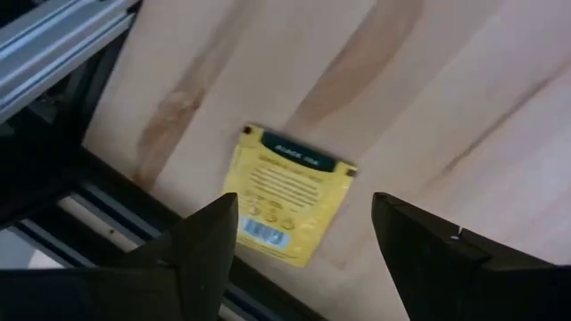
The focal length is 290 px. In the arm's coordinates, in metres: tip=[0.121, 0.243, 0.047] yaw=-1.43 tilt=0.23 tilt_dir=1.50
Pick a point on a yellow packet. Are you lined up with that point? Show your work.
Yellow packet: at (290, 182)
Spot straight below the gripper: (323, 165)
Error right in the image ≈ -0.018 m
Error up in the image ≈ -0.011 m
Image right, in the arm's axes = (cos(yaw), sin(yaw)) = (cos(-1.43), sin(-1.43)) = (0.140, -0.990)
Image up, in the arm's axes = (-sin(yaw), cos(yaw)) = (0.990, 0.140)
Move = error right * image right + error up * image up = -0.018 * (0.140, -0.990) + (-0.011) * (0.990, 0.140) = (-0.013, 0.016) m
Goal = tip + move = (0.121, 0.243) + (-0.013, 0.016) = (0.108, 0.259) m
Distance to move = sqrt((-0.013)^2 + 0.016^2) = 0.021 m
Lined up (within 0.02 m)? 0.021 >= 0.02, so no
